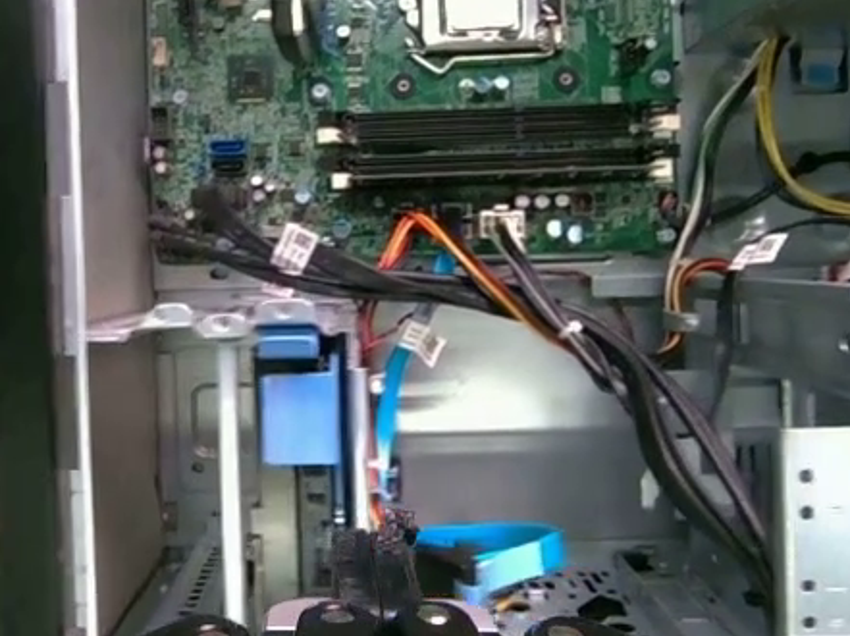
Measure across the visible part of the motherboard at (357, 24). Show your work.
Physical size ≈ 24.3 cm
Endpoints: (149, 24), (671, 24)
Apparent size = 671 − 149 = 522 px
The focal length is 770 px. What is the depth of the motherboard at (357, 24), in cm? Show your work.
Depth = focal length × physical size ÷ apparent size = 770 × 24.3 ÷ 522 = 35.8 cm
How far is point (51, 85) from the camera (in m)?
0.209
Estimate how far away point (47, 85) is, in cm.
20.9
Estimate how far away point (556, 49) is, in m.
0.349
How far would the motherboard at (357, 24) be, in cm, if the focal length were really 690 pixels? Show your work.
Depth = focal length × physical size ÷ apparent size = 690 × 24.3 ÷ 522 = 32.1 cm
